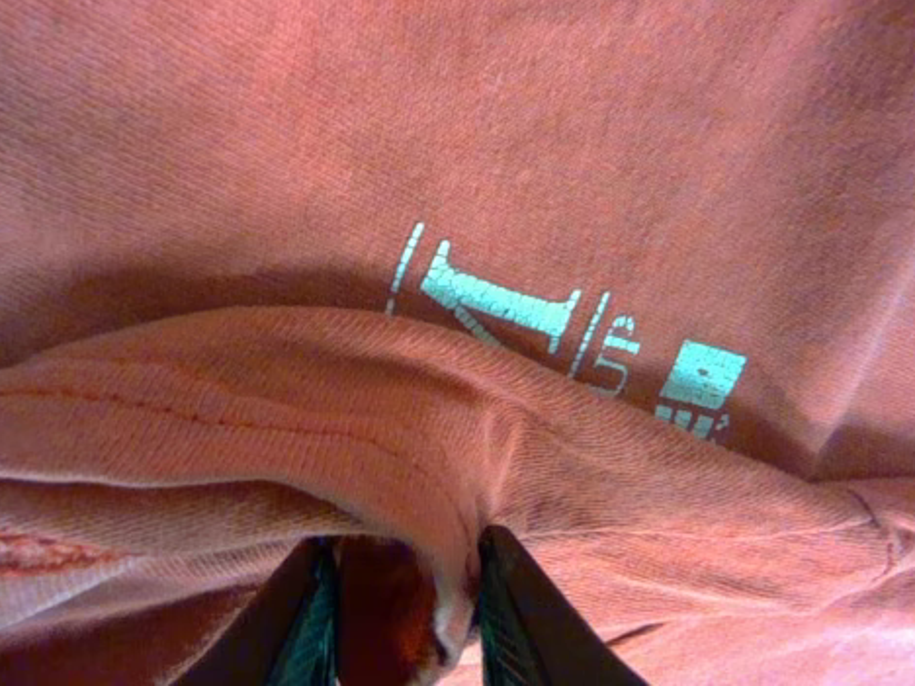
Q1. Hey, is the fabric @ (284, 262) within 10 cm of your fingertips right now?
A: Yes
B: No
A1. A

